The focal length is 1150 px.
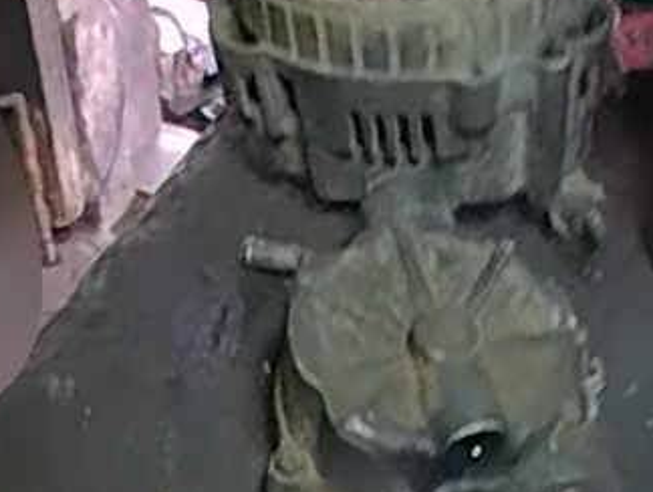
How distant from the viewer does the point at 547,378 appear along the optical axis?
0.297 meters

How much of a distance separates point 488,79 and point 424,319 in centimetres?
10.8

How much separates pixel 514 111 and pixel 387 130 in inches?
1.67

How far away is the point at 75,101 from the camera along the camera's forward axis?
159.8cm

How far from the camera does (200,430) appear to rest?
1.149 ft

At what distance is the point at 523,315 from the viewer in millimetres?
314

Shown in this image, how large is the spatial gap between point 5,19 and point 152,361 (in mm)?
1167

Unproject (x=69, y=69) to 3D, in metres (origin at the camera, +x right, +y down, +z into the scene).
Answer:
(-0.349, -0.239, 1.561)

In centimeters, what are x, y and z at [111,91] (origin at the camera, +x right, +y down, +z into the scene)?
(-31.1, -22.4, 166.9)

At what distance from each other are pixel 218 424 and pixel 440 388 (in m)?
0.093

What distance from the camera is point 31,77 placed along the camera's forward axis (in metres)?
1.467

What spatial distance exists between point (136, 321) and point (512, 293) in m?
0.133

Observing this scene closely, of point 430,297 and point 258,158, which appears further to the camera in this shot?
point 258,158

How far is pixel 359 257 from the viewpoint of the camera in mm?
325

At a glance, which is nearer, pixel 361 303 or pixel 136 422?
pixel 361 303

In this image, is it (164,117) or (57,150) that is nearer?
(57,150)

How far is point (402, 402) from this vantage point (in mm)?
288

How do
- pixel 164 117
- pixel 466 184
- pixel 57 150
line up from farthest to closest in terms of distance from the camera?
pixel 164 117 → pixel 57 150 → pixel 466 184

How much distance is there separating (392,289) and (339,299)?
0.015 m

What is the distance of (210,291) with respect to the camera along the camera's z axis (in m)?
0.400

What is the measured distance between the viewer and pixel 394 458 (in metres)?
0.284

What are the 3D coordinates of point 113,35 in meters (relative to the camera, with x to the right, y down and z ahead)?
(-0.297, -0.294, 1.607)

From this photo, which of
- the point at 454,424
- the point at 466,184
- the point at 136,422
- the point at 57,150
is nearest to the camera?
the point at 454,424
